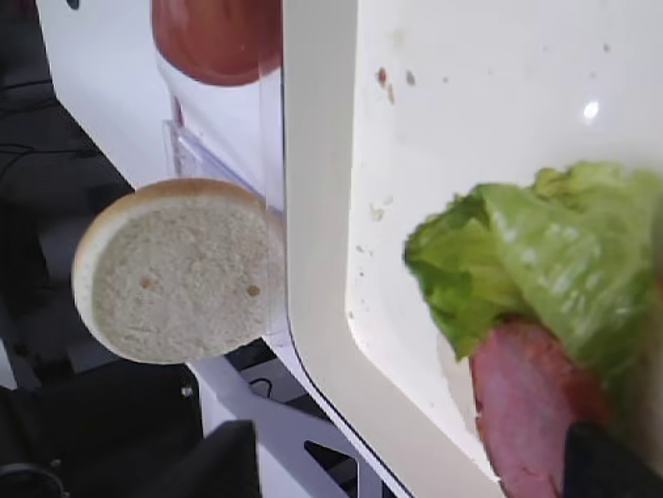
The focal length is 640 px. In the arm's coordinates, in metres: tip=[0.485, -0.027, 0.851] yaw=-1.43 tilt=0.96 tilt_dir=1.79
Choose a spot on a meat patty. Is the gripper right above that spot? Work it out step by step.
Meat patty: pixel (532, 392)
Going straight down, the gripper lands at: (565, 399)
Offset right in the image ~ -0.011 m
Offset up in the image ~ -0.006 m
Image right, in the arm's axes = (cos(yaw), sin(yaw)) = (cos(-1.43), sin(-1.43)) = (0.140, -0.990)
Image up, in the arm's axes = (-sin(yaw), cos(yaw)) = (0.990, 0.140)
Move = offset right * image right + offset up * image up = -0.011 * (0.140, -0.990) + (-0.006) * (0.990, 0.140) = (-0.007, 0.010) m
New position = tip + move = (0.485, -0.027) + (-0.007, 0.010) = (0.478, -0.017) m
Distance to move = sqrt((-0.007)**2 + 0.010**2) = 0.012 m
Lined up (within 0.02 m)? 0.012 < 0.02, so yes
